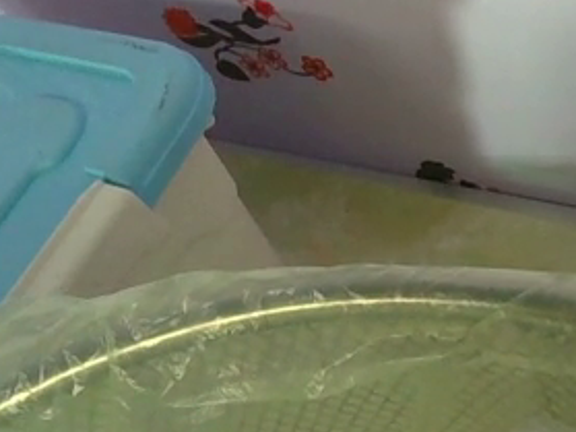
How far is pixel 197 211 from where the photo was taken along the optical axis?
36.7cm

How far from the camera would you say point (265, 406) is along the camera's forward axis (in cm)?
13.7

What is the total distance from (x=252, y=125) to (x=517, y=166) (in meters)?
0.202

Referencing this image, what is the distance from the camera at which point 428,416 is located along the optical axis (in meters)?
0.131

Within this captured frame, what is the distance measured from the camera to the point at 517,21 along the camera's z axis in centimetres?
35.9

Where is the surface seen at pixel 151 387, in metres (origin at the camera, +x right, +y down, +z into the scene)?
(-0.022, 0.029, 0.140)

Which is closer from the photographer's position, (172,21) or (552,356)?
(552,356)

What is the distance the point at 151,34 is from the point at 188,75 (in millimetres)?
205

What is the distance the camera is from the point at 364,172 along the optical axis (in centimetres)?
52.7

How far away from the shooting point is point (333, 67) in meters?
0.468

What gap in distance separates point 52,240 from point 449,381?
0.230m

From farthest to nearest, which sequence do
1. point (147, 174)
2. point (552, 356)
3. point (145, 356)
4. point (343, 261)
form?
1. point (343, 261)
2. point (147, 174)
3. point (145, 356)
4. point (552, 356)

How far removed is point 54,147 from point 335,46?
165 millimetres

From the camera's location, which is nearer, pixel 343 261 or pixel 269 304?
pixel 269 304

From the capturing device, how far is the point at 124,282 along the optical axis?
334 mm

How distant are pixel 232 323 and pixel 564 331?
0.053 m

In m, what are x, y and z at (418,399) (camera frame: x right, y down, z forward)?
(0.021, 0.030, 0.129)

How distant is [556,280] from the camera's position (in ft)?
0.374

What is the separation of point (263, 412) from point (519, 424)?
4.3cm

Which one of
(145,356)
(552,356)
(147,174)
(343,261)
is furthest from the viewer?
(343,261)

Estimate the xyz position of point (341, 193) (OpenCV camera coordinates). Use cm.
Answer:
(3.6, -1.5, 52.3)

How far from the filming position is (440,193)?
0.494m

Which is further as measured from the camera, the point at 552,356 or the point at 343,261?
the point at 343,261
